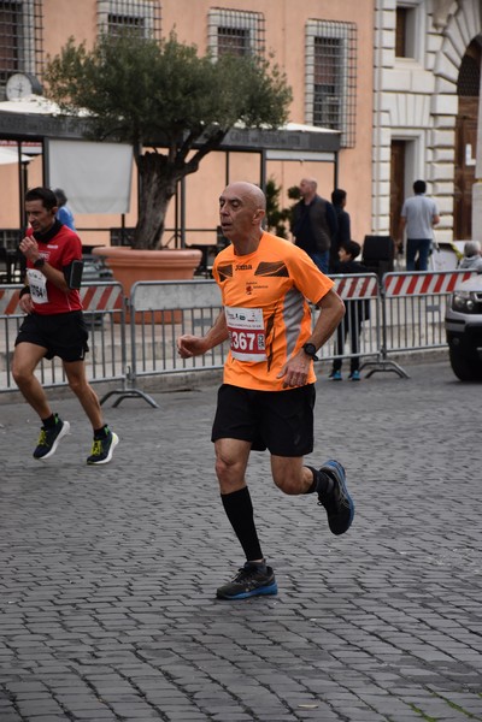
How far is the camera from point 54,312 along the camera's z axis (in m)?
9.98

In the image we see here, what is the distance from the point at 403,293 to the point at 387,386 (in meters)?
1.95

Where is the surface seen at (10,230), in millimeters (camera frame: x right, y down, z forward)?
(-3814, -2161, 25031)

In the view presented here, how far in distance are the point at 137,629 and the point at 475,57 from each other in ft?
102

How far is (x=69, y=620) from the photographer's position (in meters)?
6.00

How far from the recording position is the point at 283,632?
19.1 ft

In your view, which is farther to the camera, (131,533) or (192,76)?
(192,76)

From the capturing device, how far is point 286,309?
6.58m

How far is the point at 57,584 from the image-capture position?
21.8 feet

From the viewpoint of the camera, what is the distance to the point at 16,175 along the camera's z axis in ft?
85.8

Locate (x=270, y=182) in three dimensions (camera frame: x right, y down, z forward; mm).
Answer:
(528, -3200, 27078)

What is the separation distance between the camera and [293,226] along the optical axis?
18.4 metres

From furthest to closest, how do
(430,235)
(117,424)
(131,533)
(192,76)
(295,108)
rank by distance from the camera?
(295,108)
(430,235)
(192,76)
(117,424)
(131,533)

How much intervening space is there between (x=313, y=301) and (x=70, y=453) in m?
4.61

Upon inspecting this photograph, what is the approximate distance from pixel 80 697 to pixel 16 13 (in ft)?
72.9

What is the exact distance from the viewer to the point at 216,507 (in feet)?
28.1

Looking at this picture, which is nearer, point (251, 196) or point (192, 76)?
point (251, 196)

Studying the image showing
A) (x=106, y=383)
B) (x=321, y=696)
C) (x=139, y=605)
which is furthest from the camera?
(x=106, y=383)

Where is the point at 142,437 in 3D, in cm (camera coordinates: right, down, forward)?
(-75, 58, 1152)

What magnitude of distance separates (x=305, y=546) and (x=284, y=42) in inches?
951

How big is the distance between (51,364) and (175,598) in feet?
25.4

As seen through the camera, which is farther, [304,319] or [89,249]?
[89,249]

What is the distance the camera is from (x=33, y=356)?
995 cm
